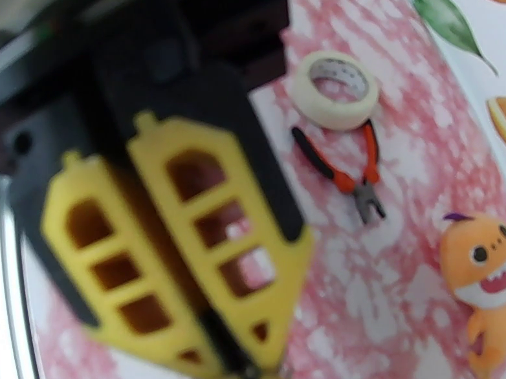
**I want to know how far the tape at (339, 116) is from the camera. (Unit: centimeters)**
approx. 54.0 cm

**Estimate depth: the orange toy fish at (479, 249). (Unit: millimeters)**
approx. 449 mm

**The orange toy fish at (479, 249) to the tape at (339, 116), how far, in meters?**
approx. 0.242 m

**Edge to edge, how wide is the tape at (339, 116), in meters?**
approx. 0.110 m

